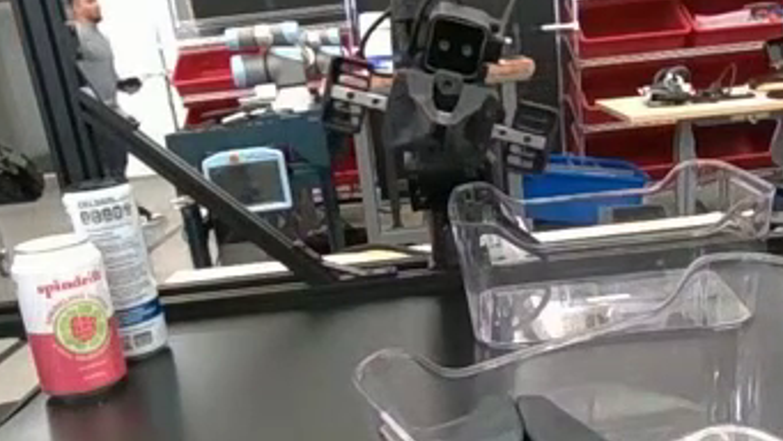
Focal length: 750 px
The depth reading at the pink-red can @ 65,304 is 22.9 in.
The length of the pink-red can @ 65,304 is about 5.0 in.
